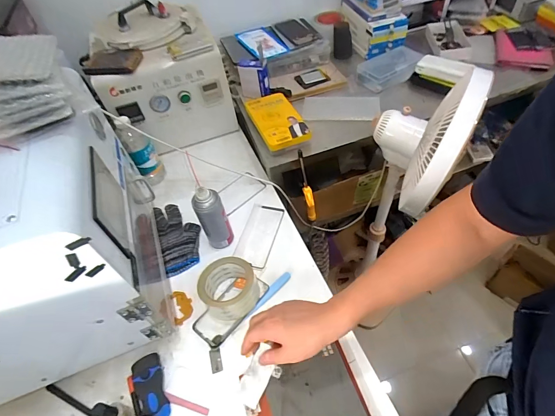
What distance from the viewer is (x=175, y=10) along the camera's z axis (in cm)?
81.4

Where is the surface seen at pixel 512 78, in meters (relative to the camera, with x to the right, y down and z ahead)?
(0.622, -0.342, 0.849)

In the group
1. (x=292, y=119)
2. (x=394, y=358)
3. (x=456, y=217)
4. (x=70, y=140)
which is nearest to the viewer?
(x=456, y=217)

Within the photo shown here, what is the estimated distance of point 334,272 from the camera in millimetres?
1424

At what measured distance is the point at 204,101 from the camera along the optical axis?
820mm

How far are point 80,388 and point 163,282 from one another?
0.200 meters

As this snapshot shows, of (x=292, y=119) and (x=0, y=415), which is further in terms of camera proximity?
(x=292, y=119)

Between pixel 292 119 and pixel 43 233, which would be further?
pixel 292 119

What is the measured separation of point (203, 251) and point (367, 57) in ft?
2.426

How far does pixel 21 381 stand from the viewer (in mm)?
507

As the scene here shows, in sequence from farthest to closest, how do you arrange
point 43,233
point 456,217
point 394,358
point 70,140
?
1. point 394,358
2. point 70,140
3. point 456,217
4. point 43,233

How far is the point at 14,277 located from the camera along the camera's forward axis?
364mm

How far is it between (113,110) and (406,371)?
3.829 feet

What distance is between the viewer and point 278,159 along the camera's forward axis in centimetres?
76.7

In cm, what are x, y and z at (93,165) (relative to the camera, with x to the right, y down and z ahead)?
(-24.9, -5.9, 47.4)

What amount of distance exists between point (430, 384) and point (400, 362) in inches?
4.36

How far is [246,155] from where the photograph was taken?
2.820 feet

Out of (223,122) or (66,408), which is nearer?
(66,408)

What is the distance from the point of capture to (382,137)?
2.378 ft

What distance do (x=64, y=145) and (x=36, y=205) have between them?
0.099 m

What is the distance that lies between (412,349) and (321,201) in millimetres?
677

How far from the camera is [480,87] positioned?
22.40 inches

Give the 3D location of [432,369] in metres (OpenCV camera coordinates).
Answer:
(0.531, 0.549, 1.120)
